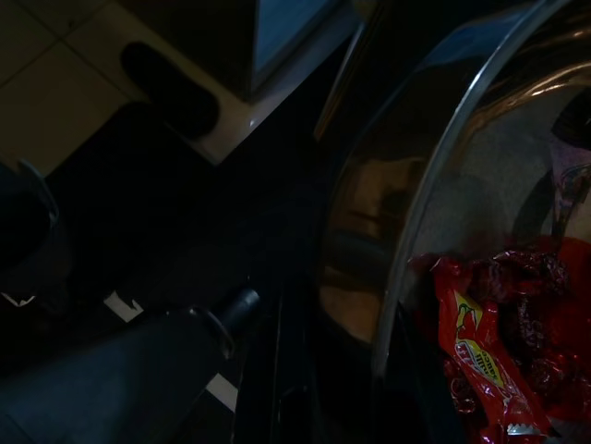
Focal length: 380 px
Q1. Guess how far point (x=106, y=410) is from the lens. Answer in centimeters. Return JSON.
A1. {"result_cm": 18.4}

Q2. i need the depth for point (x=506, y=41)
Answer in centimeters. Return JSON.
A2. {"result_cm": 6.3}

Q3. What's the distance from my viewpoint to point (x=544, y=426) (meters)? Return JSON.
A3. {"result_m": 0.139}

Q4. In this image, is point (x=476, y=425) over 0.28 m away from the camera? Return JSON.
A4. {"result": false}

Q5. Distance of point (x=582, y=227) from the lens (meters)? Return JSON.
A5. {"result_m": 0.149}

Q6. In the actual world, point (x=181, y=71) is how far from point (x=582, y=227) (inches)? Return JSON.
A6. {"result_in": 28.2}

